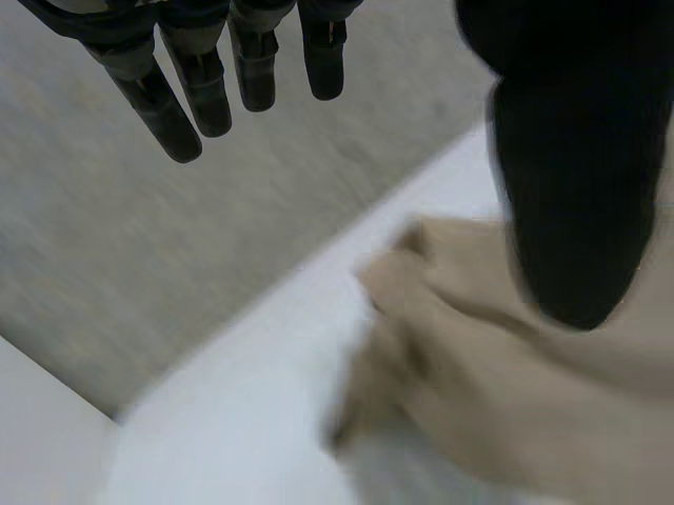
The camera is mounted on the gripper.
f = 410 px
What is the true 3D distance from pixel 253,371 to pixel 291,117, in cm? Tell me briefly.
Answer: The distance is about 39.7 cm.
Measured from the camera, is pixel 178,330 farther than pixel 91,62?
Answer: Yep
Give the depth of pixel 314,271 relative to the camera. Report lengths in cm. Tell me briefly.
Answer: About 69.5 cm.
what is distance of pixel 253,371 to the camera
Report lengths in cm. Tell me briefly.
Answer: 58.1 cm from the camera.
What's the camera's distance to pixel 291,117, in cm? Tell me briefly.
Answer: 66.2 cm or so.
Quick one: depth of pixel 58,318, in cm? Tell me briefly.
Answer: It's about 62.1 cm away.
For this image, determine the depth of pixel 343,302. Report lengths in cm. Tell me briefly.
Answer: Maybe 58.2 cm.
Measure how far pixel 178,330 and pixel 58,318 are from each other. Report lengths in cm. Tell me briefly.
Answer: About 17.4 cm apart.
